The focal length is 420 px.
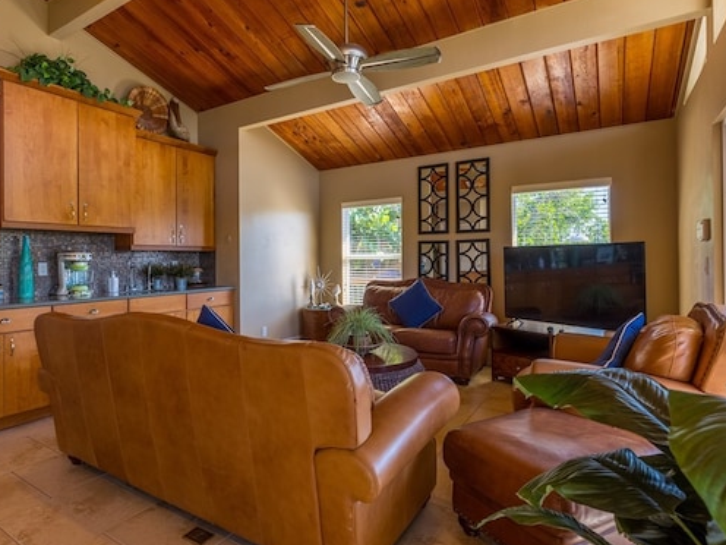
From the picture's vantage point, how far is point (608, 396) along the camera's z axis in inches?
30.6

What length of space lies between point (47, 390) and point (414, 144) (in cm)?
433

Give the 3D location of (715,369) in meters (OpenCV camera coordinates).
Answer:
(1.52, 0.42, 1.97)

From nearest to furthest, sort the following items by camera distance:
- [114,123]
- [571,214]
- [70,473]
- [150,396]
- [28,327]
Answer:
1. [150,396]
2. [70,473]
3. [28,327]
4. [114,123]
5. [571,214]

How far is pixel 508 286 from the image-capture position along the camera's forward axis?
14.6ft

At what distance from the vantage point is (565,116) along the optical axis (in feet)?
14.1

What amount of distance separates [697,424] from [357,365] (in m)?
0.94

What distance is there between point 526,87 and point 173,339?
12.5 feet

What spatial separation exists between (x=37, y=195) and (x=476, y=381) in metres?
4.23

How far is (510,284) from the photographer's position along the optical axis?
4431 millimetres

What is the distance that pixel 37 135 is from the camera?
3145mm

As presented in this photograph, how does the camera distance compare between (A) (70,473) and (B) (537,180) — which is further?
(B) (537,180)

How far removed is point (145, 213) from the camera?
4.15m

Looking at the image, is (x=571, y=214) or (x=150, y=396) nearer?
(x=150, y=396)

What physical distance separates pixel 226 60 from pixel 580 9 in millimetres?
3066

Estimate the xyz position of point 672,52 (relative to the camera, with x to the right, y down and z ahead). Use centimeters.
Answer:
(238, -171, 340)

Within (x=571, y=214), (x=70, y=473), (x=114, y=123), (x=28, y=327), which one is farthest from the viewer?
(x=571, y=214)

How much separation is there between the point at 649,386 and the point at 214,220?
4.81m

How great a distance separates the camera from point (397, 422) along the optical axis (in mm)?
1530

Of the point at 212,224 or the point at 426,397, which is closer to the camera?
the point at 426,397

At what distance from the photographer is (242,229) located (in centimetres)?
481

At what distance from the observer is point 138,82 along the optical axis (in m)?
4.35

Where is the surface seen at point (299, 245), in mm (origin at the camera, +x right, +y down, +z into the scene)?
(-897, -379, 5781)
